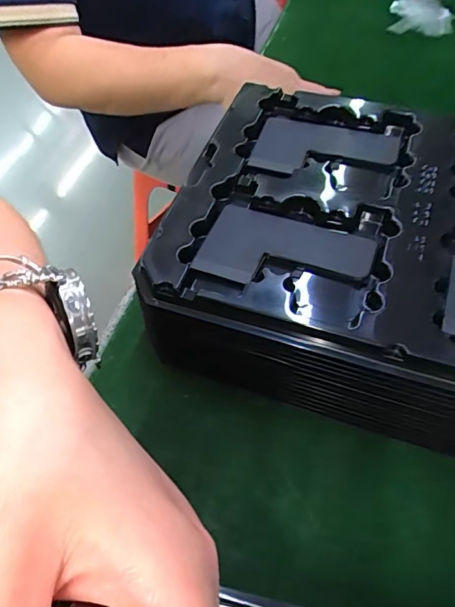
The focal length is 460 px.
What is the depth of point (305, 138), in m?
0.316
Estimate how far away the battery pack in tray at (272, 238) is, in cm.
26.8
